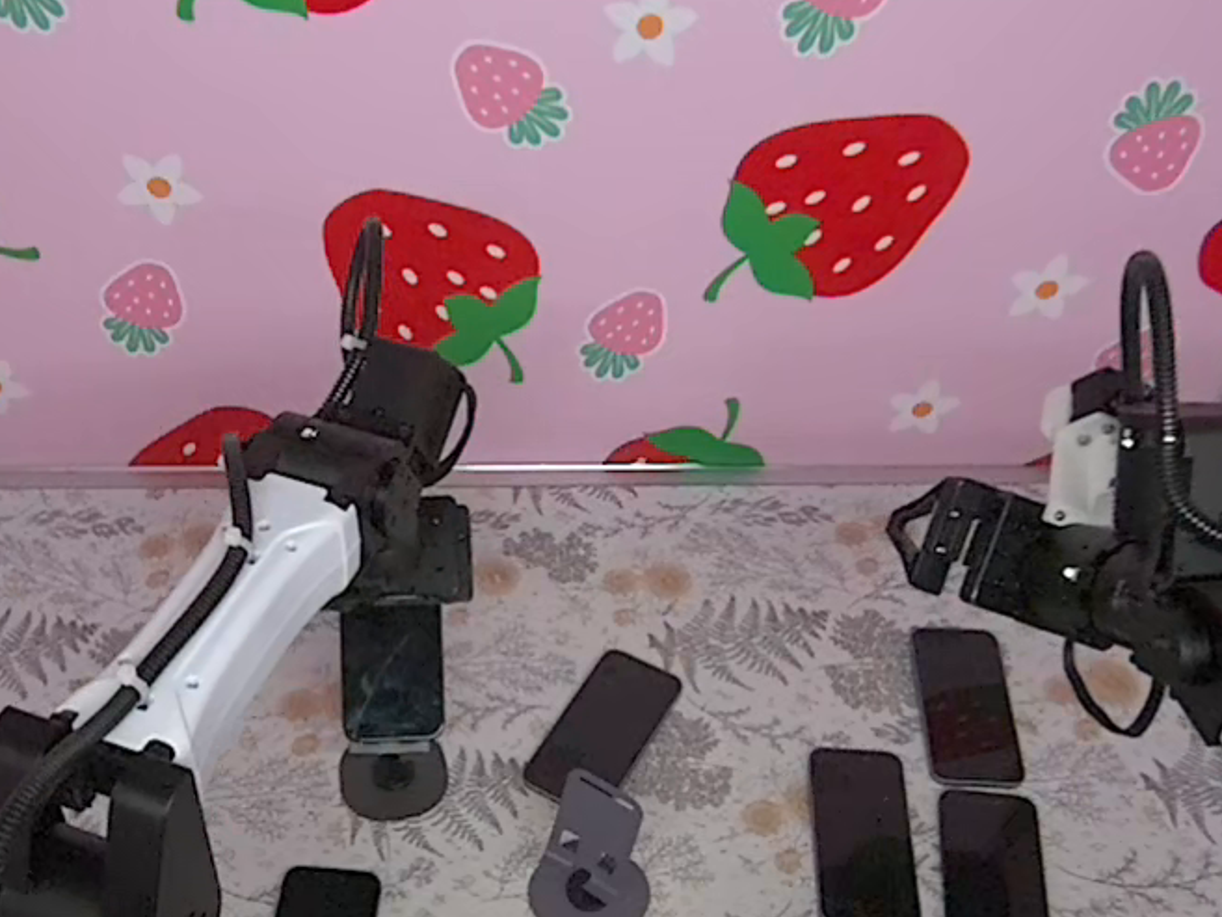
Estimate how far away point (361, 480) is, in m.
0.684
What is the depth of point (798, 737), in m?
1.063
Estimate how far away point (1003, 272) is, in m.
1.120
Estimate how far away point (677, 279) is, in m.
1.122
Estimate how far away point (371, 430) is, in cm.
76.7
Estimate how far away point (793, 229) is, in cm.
108.0
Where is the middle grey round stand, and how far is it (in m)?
(592, 886), 0.920 m
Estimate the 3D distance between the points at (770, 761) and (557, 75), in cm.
53.5
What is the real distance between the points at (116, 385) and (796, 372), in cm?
59.1
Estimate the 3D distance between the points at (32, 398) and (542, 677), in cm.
52.2
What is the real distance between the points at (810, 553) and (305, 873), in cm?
51.9
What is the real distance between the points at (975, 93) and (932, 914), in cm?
59.9
